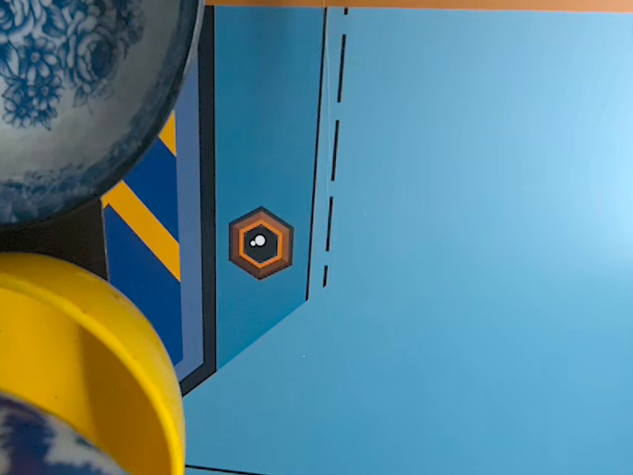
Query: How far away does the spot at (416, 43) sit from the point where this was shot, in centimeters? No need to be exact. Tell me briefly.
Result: Estimated at 35 centimeters.
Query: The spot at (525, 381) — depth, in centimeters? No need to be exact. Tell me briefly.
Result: About 42 centimeters.
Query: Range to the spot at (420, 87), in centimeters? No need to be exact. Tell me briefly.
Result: It's roughly 36 centimeters from the lens.
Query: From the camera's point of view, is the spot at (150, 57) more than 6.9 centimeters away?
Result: yep
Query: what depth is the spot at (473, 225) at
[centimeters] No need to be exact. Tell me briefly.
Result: 39 centimeters or so.
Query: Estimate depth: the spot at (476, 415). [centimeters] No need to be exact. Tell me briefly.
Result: The camera is 43 centimeters from the spot at (476, 415).
